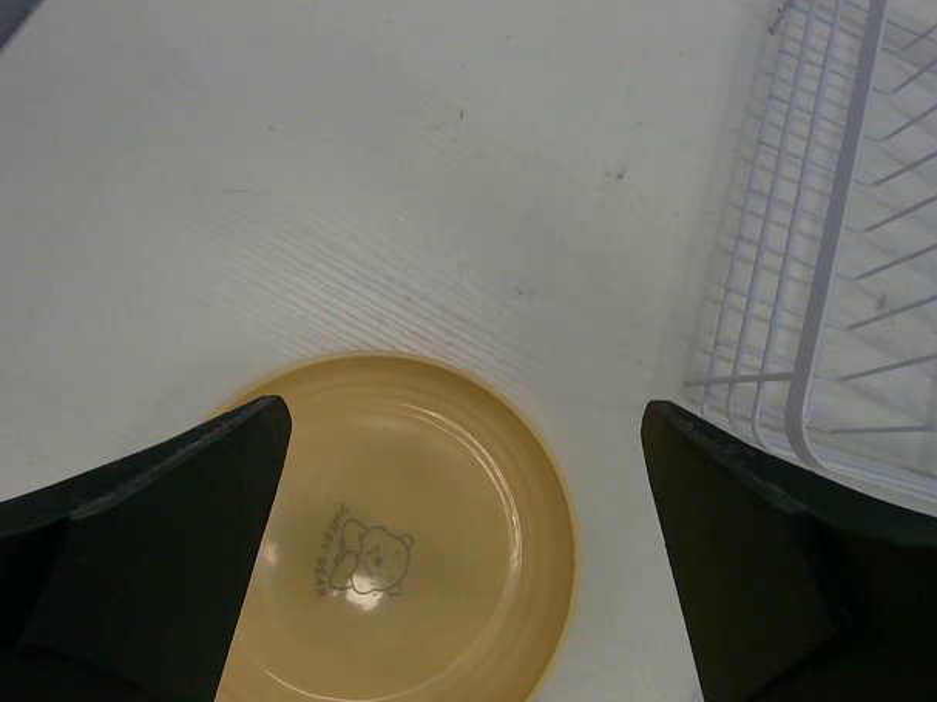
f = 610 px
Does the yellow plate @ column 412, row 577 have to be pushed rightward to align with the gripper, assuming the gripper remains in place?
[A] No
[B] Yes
B

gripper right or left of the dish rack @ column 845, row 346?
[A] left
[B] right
A

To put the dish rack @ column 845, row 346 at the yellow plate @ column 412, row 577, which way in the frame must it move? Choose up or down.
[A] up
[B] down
B

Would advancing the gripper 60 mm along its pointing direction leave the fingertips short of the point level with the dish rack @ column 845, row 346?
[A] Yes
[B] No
A

